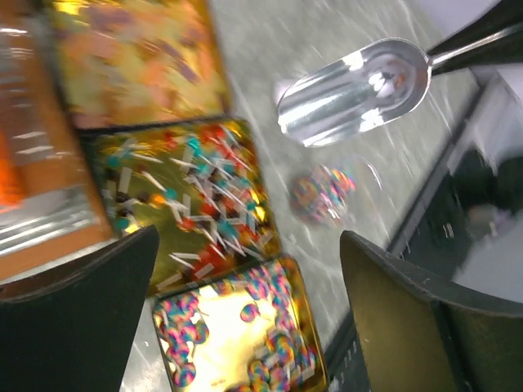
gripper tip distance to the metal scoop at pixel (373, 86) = 0.141 m
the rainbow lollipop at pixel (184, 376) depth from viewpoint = 0.358 m
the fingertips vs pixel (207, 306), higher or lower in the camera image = higher
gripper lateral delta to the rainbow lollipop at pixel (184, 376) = left 0.080 m
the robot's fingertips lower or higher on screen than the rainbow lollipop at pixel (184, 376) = higher
